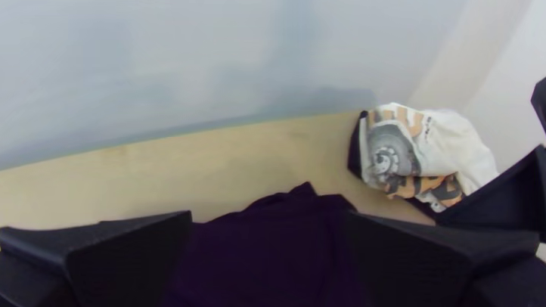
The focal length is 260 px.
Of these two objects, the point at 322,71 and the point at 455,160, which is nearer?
the point at 455,160

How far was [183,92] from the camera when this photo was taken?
0.39 m

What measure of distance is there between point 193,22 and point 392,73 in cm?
55.6

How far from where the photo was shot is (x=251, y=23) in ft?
1.17

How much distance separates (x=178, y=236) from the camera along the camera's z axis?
0.300 feet

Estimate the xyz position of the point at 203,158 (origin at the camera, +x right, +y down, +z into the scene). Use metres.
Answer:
(-0.104, 0.007, 0.385)

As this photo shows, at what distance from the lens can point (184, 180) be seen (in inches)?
13.93

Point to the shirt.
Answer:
(264, 269)

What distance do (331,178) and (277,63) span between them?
22.2 centimetres

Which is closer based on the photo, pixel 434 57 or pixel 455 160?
pixel 455 160

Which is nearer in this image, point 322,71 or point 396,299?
point 396,299

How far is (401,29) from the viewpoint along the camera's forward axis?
51.7 cm

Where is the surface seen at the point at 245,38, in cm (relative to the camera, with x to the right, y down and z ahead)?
(-4.2, -17.7, 37.4)

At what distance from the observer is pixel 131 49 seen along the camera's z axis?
294 mm

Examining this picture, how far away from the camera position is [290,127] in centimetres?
47.6

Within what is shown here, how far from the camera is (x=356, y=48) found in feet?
1.65

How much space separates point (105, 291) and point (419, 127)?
441 millimetres

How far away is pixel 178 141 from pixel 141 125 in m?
0.08
